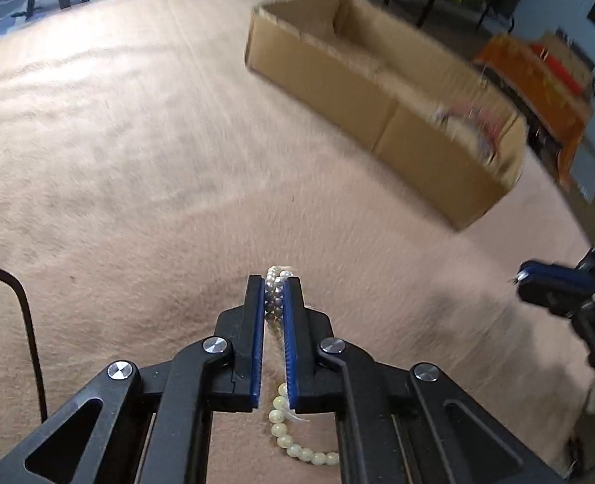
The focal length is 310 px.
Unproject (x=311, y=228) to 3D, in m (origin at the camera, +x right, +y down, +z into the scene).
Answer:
(0.009, -0.009, 0.196)

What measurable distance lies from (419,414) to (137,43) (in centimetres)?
36.5

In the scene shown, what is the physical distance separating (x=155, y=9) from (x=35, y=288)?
36.5 cm

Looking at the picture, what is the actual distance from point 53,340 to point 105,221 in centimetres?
8.0

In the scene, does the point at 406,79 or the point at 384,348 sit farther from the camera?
the point at 406,79

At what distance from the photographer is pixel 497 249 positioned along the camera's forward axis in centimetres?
23.9

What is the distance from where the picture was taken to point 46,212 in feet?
0.49

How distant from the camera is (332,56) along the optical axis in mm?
190

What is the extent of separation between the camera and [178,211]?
0.18 meters

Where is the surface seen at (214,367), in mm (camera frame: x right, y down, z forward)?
(-22, 35, 77)

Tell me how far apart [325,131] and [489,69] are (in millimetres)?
1659

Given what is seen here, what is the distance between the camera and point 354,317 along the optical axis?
0.582ft

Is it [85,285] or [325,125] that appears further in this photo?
[325,125]

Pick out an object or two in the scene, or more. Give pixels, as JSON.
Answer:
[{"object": "yellow bead bracelet", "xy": [293, 451]}, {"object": "pearl strand", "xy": [275, 299]}, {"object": "thin black cable", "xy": [27, 316]}]

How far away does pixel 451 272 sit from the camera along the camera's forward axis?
211 millimetres

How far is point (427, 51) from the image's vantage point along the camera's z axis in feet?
0.92

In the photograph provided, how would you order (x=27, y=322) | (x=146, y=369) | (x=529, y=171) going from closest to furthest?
(x=146, y=369), (x=27, y=322), (x=529, y=171)

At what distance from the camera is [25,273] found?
0.426 feet
